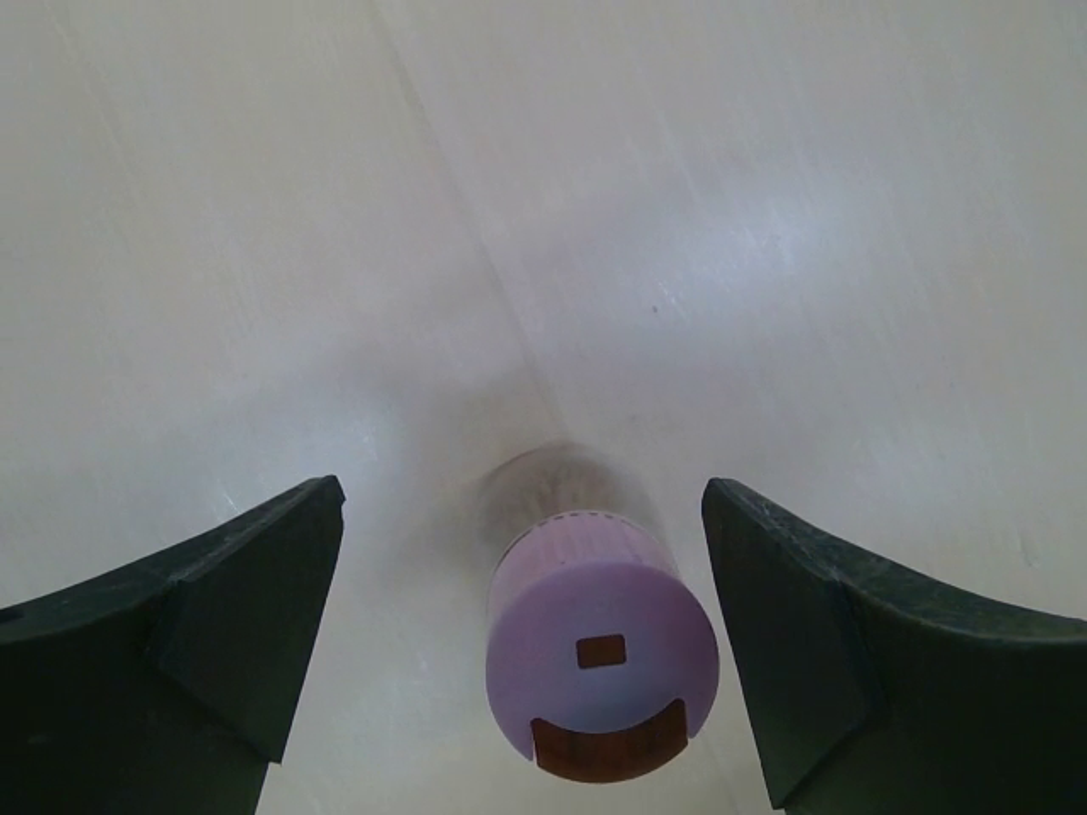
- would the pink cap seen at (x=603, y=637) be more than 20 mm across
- yes
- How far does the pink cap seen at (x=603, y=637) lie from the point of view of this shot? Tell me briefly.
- Around 123 mm.
